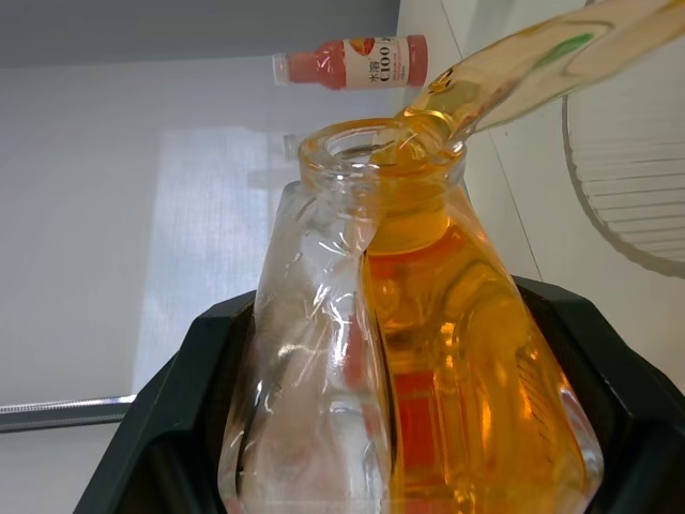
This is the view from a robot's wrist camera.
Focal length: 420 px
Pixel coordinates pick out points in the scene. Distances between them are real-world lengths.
direct distance the spot at pixel x=150, y=439–the spot at pixel x=544, y=220: 29.3 cm
direct distance the spot at pixel x=252, y=332–the spot at pixel x=651, y=138: 20.8 cm
direct distance the spot at pixel x=378, y=224–the spot at pixel x=303, y=148: 2.5 cm
depth of the spot at pixel x=378, y=224: 8.0 cm
